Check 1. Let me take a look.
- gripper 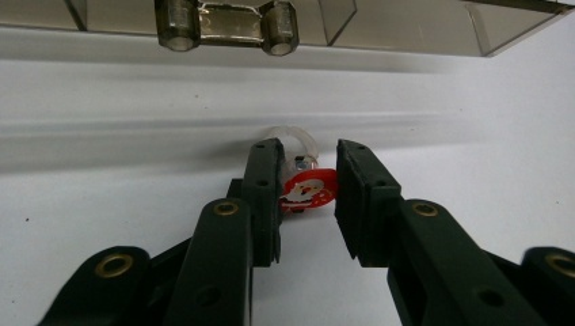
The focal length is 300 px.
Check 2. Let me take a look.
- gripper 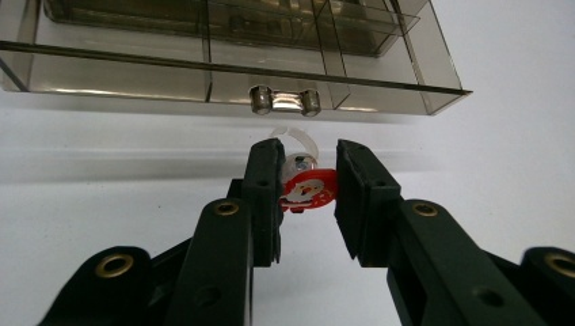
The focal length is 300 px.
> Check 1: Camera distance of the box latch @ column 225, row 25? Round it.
0.07 metres
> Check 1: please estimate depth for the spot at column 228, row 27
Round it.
0.07 metres
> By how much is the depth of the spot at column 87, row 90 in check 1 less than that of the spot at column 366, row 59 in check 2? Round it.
0.13 metres
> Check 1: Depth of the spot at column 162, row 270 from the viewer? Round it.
0.06 metres
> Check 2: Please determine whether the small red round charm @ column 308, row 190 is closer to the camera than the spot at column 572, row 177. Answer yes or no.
yes
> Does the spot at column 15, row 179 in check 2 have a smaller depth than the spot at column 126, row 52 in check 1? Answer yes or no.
no
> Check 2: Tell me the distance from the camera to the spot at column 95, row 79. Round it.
0.12 metres
